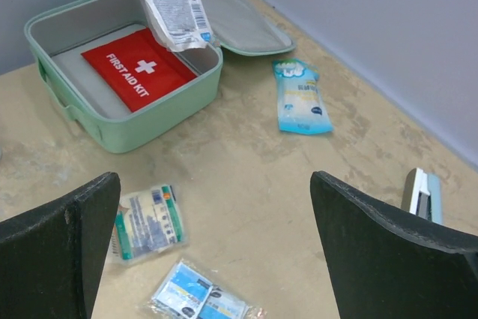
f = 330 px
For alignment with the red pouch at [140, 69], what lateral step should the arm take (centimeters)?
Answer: left: 12.7cm
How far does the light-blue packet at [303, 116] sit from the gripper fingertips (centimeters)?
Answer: around 43.7cm
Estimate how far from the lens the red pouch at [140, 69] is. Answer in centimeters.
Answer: around 54.2cm
